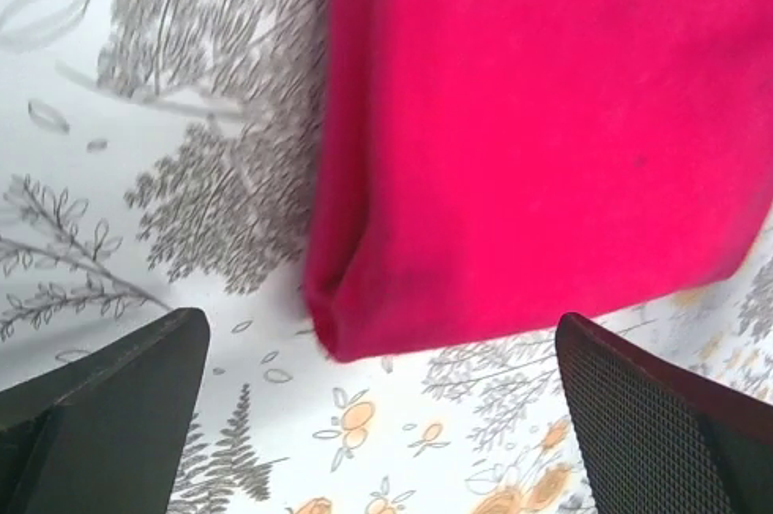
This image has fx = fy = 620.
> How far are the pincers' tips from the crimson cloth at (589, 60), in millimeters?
102 mm
